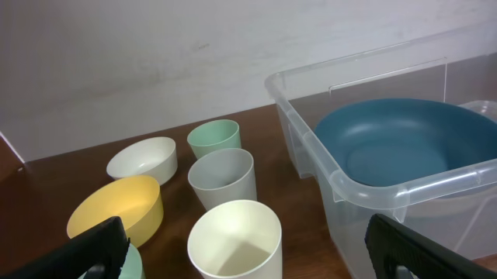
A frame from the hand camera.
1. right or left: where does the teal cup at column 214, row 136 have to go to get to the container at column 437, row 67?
right
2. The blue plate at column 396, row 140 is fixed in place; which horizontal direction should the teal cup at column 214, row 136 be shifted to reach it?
right
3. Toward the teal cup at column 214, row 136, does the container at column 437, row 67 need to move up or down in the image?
down
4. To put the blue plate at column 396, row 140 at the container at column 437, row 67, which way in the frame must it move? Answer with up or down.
up
